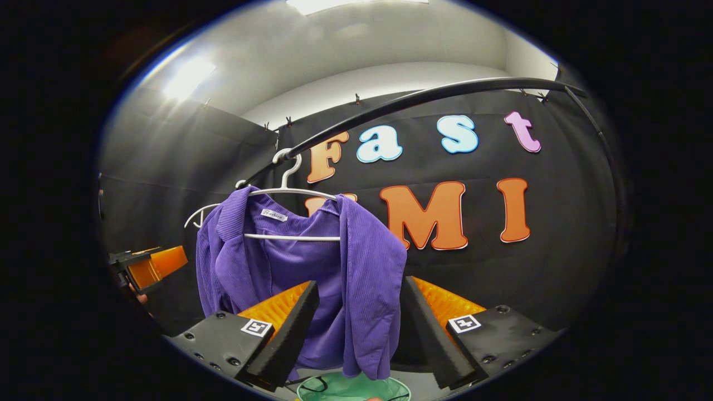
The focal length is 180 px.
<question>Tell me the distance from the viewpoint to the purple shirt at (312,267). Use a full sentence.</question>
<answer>The distance between the lens and the purple shirt at (312,267) is 0.333 meters.</answer>
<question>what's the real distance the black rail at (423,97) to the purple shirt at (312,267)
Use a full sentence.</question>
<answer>The purple shirt at (312,267) lies at a distance from the black rail at (423,97) of about 0.368 meters.</answer>
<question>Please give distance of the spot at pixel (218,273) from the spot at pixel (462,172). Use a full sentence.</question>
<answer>Going straight from the spot at pixel (218,273) to the spot at pixel (462,172) covers 0.896 meters.</answer>
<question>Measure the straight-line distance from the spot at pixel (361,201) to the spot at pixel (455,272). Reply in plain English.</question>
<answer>Straight-line distance, the spot at pixel (361,201) to the spot at pixel (455,272): 0.583 meters.</answer>
